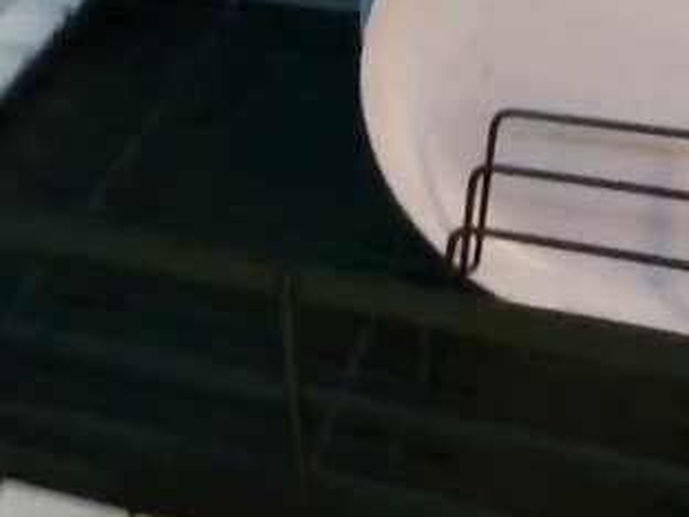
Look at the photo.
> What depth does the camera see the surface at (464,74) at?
47.1 cm.
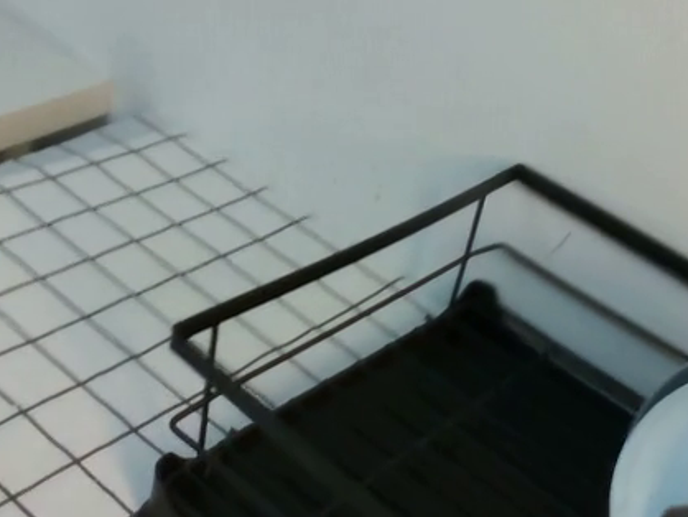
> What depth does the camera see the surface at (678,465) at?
48.2 cm.
